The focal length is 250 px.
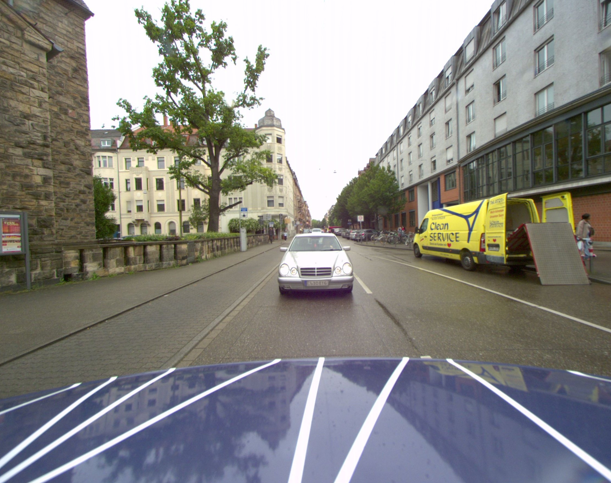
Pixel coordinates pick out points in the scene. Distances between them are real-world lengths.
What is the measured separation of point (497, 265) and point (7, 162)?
43.9 ft

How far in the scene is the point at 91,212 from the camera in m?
11.0

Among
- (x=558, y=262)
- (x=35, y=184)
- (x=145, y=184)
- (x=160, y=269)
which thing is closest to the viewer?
(x=558, y=262)

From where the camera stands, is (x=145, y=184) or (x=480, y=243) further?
(x=145, y=184)

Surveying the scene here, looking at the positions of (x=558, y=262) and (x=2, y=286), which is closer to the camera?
(x=558, y=262)

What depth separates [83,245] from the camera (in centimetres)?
1076

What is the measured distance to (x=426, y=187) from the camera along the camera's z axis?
33.6m

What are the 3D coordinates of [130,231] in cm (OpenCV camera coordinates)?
(-2914, -184, 4422)

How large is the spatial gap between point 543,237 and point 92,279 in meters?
13.2

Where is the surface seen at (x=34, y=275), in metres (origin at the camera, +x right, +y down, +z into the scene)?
(-7.16, 0.88, 7.22)

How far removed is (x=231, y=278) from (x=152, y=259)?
3348 millimetres

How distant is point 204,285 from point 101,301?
2.49 m

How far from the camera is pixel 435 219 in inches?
424

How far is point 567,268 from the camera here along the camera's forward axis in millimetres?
6024

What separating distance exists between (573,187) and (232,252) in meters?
19.9

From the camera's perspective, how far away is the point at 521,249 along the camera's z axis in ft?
23.5

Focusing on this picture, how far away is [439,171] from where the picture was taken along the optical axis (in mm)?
27422

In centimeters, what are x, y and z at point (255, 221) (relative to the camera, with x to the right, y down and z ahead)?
(-798, -334, 4146)

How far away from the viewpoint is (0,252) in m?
6.57

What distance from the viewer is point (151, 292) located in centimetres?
701

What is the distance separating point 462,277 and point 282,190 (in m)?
35.8

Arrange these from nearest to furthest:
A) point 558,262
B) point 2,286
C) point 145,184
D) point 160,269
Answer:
point 558,262 < point 2,286 < point 160,269 < point 145,184

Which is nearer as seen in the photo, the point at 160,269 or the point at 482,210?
the point at 482,210
